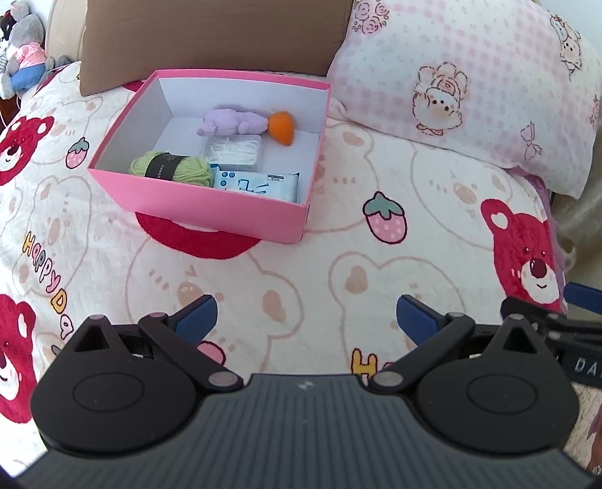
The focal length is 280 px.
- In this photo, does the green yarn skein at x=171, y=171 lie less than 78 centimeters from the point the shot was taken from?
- yep
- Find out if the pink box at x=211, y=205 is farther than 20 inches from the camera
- nope
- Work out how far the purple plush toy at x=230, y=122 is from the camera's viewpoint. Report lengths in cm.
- approx. 38.3 centimeters
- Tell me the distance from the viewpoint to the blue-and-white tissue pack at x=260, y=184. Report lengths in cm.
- approx. 36.9 centimeters
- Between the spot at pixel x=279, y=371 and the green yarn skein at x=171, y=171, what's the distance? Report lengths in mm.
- approx. 271 millimeters
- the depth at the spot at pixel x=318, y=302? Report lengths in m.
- approx. 0.332 meters
